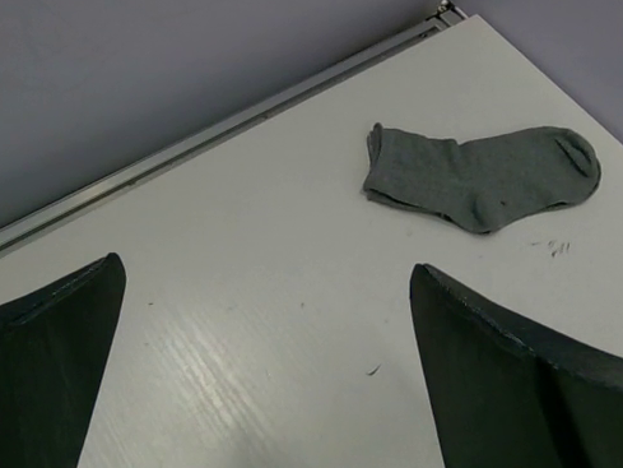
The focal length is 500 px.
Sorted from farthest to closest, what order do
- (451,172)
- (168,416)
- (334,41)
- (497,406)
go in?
(334,41)
(451,172)
(168,416)
(497,406)

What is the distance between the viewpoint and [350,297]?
0.388m

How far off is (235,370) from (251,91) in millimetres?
270

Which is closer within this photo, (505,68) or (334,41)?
(334,41)

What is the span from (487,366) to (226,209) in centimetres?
32.0

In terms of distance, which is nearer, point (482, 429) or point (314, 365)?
point (482, 429)

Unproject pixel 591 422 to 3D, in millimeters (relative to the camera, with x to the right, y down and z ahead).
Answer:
(35, 23, 64)

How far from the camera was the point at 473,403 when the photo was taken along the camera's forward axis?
104 mm

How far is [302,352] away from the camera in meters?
0.361

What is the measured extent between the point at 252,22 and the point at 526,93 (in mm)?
312

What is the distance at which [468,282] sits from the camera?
41.8cm

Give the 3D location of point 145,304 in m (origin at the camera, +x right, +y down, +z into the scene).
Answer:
(-0.117, 0.050, 0.350)

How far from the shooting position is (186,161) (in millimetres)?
413

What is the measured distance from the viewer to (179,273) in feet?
1.198

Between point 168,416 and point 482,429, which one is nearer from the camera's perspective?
point 482,429

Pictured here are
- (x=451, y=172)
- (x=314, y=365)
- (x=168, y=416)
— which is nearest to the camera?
(x=168, y=416)

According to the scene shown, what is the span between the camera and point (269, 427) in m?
0.334

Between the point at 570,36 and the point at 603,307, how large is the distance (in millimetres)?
280

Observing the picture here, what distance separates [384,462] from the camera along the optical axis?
1.120ft

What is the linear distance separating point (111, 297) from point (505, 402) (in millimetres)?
102

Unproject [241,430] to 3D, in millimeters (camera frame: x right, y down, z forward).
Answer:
(-46, 128, 329)

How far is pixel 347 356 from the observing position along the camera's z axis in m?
0.367

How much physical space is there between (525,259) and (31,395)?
0.421m
